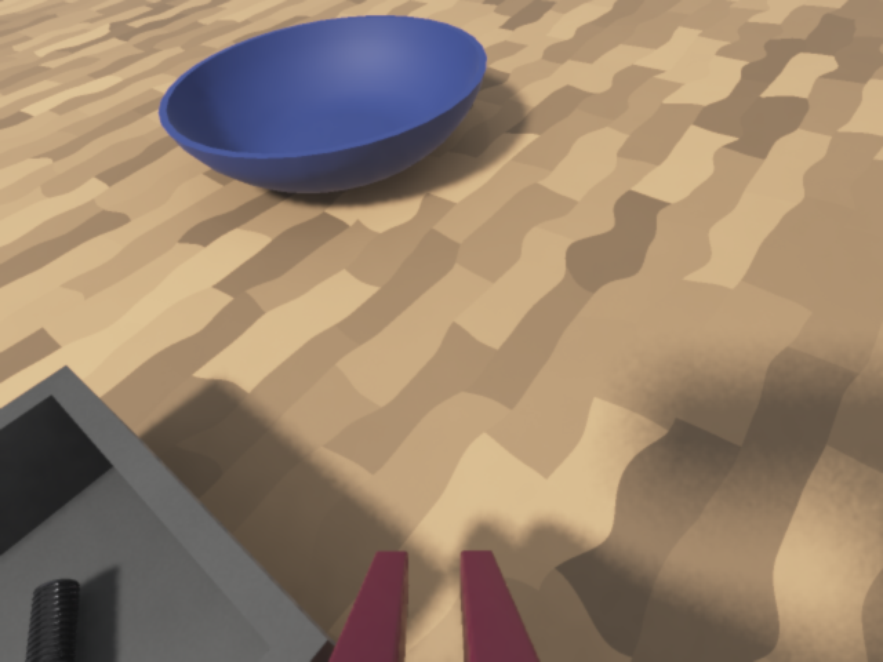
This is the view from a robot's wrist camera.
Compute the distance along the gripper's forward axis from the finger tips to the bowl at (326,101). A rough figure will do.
Around 20 cm.
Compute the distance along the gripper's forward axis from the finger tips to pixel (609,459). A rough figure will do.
Around 4 cm.
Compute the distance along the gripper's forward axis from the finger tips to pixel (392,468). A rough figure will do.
Around 4 cm.
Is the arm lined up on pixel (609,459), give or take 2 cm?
No.
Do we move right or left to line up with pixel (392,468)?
Left.
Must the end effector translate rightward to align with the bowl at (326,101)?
No.
